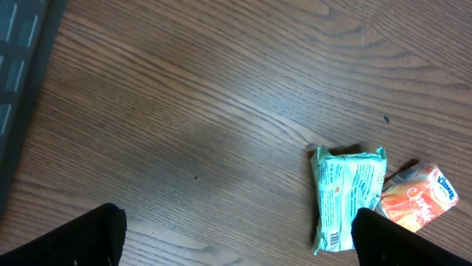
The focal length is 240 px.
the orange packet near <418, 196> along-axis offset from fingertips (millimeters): 124
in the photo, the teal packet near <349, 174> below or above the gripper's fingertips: above
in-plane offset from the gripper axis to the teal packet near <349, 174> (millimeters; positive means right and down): [+113, +68]
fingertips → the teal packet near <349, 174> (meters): 0.18
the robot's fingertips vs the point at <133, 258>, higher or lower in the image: higher
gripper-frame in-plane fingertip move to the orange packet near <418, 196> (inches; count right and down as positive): [+8, +4]
